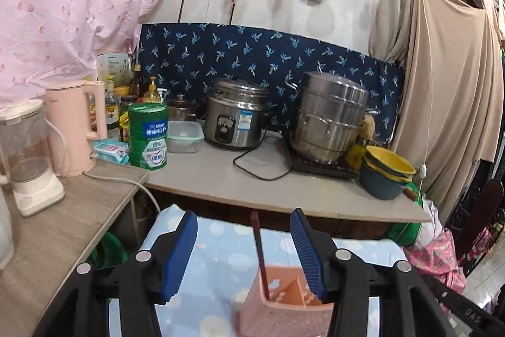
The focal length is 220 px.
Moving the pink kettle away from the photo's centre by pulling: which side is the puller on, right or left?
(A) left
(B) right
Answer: (A)
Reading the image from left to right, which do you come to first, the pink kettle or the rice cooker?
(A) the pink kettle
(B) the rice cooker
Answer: (A)
